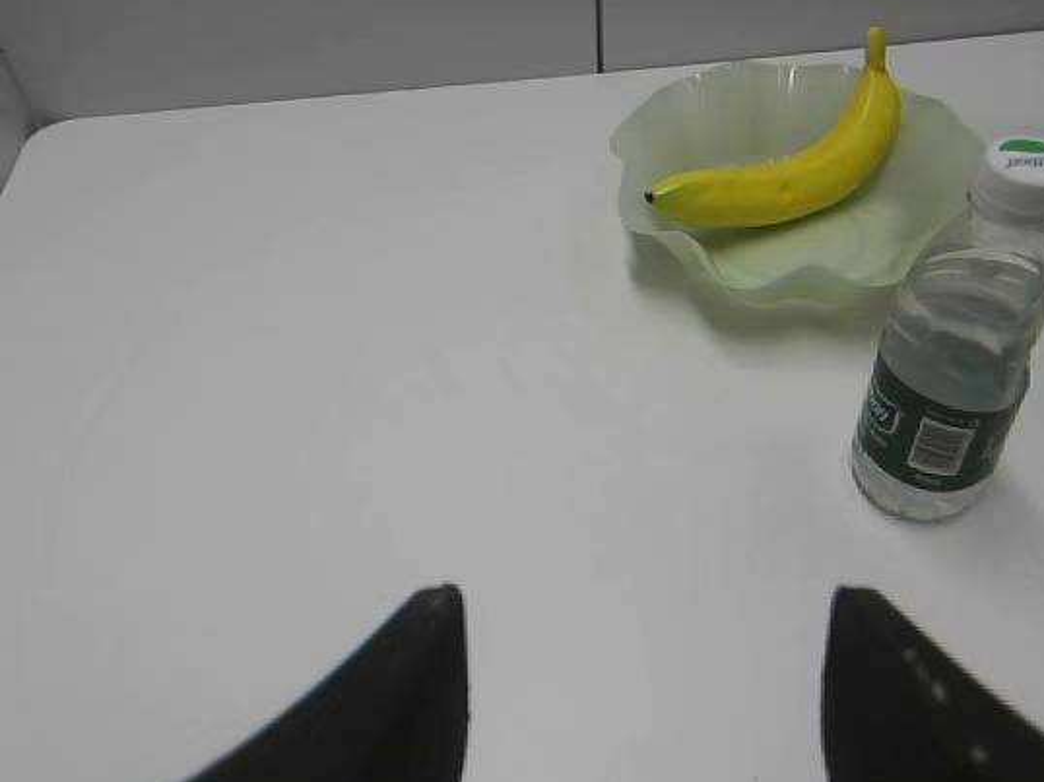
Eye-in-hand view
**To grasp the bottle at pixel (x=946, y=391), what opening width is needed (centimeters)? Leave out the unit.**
5.0

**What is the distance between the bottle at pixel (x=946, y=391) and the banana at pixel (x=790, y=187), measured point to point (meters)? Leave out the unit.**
0.223

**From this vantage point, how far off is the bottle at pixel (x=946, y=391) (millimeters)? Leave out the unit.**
365

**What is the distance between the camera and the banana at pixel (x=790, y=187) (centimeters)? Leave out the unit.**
55.2

